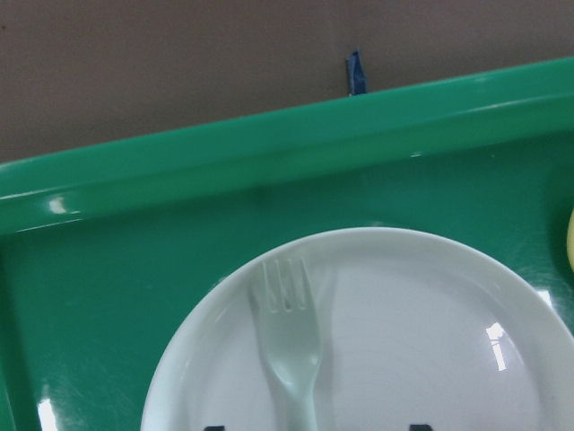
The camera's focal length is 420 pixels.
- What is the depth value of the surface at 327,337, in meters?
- 0.182 meters
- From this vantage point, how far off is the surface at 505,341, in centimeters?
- 18.2 centimeters
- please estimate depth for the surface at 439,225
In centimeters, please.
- 18.6 centimeters
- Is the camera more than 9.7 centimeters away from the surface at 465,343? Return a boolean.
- True
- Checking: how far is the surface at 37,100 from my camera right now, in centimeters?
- 18.3 centimeters
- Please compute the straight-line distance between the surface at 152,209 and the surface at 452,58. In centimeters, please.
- 14.8 centimeters
